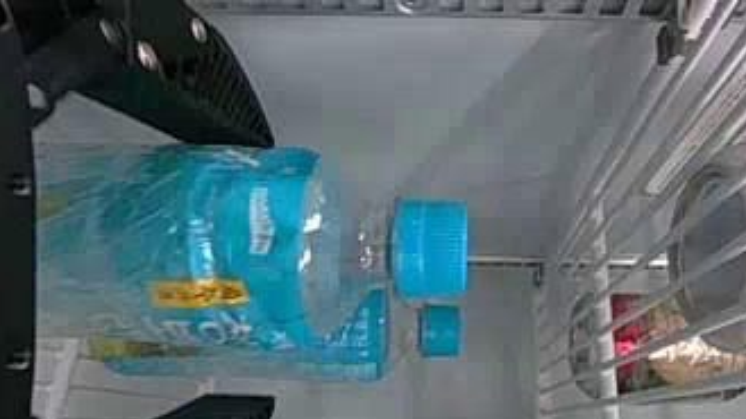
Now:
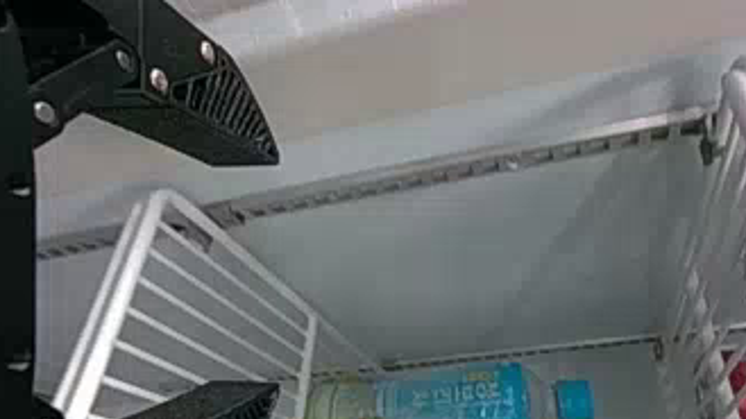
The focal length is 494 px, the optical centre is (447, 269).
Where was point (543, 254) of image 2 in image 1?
[430, 150]
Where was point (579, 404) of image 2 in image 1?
[445, 335]
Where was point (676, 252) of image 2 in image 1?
[584, 174]
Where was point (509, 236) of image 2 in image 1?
[390, 118]
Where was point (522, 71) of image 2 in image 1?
out of view
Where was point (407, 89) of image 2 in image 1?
out of view
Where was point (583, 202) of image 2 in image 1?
[493, 89]
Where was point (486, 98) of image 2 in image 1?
out of view
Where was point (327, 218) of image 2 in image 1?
hidden
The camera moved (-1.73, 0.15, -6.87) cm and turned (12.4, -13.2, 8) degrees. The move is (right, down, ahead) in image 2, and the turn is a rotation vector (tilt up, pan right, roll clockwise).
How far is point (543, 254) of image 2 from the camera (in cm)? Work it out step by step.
Same point in image 1: (430, 150)
Lens distortion: small
Corrected for the turn = (430, 150) rotated by (-12.4, 13.2, -8) degrees = (535, 254)
Disparity in x = 535 − 543 = -8 px, too small to triangulate
Estimated depth ≈ 33.9 cm
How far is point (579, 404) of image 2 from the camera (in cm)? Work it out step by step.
Same point in image 1: (445, 335)
Lens distortion: small
Corrected for the turn = (445, 335) rotated by (-12.4, 13.2, -8) degrees = (582, 444)
Disparity in y = 444 − 404 = 40 px
Pixels from centre = 444 − 269 = 175 px
Depth = (focal length × move down − pixels from centre × move ahead) ÷ disparity = (494 × 0.15 − 175 × (-6.87)) ÷ 40 = (74.1 − (-1202.25)) ÷ 40 = 1276.35 ÷ 40 = 31.9 cm
